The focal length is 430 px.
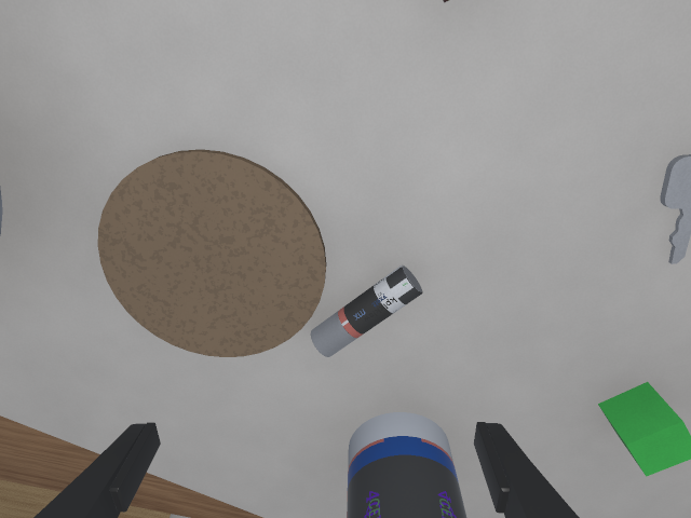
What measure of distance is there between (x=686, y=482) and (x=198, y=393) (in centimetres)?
26.2

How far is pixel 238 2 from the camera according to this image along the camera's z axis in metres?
0.140

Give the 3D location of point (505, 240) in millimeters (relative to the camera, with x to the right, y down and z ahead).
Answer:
(65, -8, 173)

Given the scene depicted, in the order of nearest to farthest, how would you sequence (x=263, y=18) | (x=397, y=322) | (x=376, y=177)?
(x=263, y=18) → (x=376, y=177) → (x=397, y=322)

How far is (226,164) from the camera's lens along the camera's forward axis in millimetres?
159

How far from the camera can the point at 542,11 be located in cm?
13.9

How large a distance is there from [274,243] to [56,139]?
89mm

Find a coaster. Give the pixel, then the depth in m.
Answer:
(212,253), 0.174 m

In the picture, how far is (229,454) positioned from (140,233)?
0.130 m

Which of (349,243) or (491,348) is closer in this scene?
(349,243)

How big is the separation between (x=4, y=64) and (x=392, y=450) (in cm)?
21.4

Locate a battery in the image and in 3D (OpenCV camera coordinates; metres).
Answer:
(366, 311), at (0.009, 0.021, 0.173)

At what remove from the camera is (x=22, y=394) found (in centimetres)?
21.5

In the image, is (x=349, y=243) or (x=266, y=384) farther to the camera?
(x=266, y=384)

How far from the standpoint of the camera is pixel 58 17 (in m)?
0.143

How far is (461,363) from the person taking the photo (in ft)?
0.655

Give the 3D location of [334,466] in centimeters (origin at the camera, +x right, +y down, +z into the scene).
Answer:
(-0.6, 11.2, 23.1)

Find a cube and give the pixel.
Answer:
[648,428]

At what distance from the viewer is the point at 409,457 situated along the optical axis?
18.9 cm

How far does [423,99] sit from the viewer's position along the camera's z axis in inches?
5.96
